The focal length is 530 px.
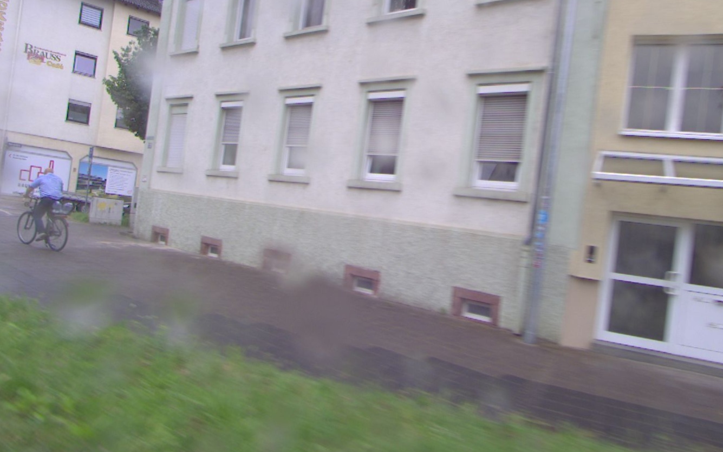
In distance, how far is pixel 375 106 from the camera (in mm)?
11269

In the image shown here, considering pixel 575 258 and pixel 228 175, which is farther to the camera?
pixel 228 175

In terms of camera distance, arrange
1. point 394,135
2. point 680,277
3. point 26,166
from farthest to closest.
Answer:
1. point 26,166
2. point 394,135
3. point 680,277

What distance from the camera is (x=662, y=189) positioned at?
25.0 ft

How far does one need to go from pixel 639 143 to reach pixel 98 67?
33.1 metres

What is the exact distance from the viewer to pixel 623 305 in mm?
7948

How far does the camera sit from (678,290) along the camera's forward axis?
766 centimetres

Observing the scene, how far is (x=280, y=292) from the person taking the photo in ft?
32.6

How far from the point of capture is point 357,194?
11.3 meters

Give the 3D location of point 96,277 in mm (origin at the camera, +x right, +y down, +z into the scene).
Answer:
(-4377, 823, 9151)

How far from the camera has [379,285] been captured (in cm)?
1067

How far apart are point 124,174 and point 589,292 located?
3224 cm

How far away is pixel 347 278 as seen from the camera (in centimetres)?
1117

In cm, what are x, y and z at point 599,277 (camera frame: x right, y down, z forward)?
(362, 76, 794)

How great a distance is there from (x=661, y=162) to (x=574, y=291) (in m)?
2.24

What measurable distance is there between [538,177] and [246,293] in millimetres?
5262

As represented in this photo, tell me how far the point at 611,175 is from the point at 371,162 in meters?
5.00

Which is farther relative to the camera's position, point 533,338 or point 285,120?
point 285,120

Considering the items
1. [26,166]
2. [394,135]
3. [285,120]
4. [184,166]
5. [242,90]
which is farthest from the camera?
[26,166]

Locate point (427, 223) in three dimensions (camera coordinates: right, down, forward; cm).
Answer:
(125, -4, 1003)

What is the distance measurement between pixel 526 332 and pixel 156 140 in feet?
42.1

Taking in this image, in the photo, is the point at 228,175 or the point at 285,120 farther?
the point at 228,175

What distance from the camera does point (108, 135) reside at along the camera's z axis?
33.2 m
